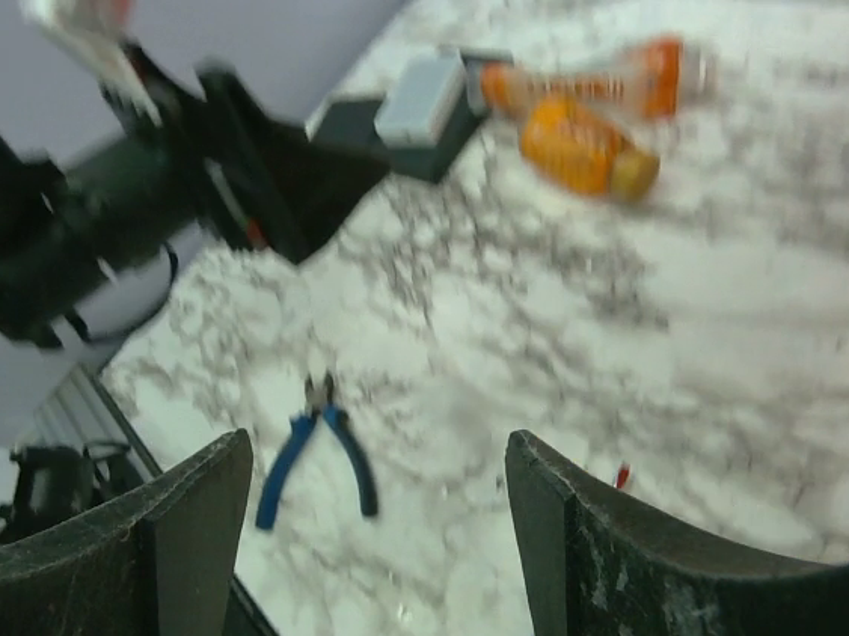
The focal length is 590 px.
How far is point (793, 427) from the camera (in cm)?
37.5
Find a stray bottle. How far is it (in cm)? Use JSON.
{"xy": [658, 74], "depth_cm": 48.7}
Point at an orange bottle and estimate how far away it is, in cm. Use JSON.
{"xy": [578, 149], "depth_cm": 48.3}
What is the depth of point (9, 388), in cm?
74.3
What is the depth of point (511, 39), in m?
0.660
